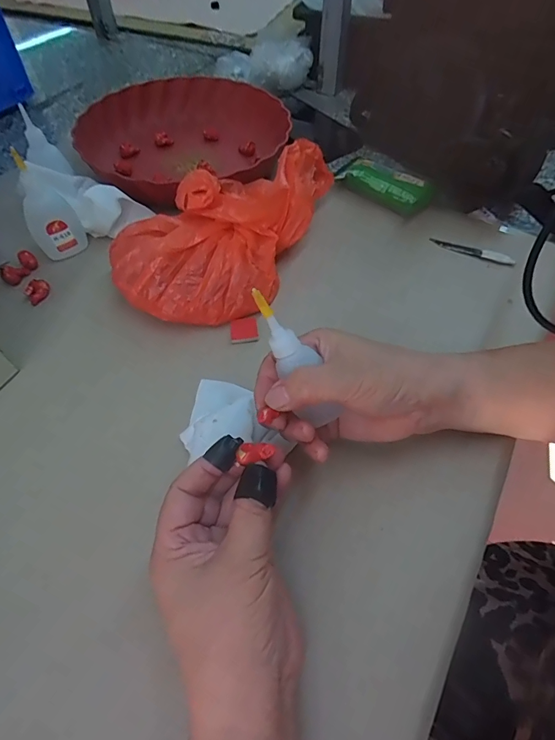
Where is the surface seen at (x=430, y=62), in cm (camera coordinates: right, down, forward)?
(17.0, -34.1, 45.8)

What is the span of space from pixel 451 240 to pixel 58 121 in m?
0.56

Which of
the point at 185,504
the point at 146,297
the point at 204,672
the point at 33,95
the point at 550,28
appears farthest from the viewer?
the point at 33,95

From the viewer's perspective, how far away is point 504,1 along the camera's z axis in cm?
51.8

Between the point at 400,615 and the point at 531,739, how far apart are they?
0.273 feet

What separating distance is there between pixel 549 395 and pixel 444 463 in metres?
0.08

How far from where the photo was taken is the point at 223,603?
183mm

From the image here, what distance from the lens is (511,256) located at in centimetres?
40.6

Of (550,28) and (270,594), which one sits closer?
(270,594)

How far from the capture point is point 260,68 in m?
0.61

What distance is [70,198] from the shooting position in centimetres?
44.1

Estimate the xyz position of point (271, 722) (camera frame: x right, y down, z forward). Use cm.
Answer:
(-0.3, 14.5, 17.0)

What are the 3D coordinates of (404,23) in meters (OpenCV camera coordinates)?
(0.178, -0.486, 0.578)

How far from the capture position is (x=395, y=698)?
225mm

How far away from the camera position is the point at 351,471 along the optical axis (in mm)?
291

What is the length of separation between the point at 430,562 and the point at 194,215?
1.105 feet

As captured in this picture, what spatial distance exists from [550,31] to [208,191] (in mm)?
519

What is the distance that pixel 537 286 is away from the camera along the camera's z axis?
18.52 inches

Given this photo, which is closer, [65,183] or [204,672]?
[204,672]

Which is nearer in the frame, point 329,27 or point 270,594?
point 270,594

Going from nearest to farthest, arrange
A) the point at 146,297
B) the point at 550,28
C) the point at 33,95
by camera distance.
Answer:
1. the point at 146,297
2. the point at 550,28
3. the point at 33,95

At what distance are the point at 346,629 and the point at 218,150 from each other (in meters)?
0.55

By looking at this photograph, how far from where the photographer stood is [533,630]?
1.056ft
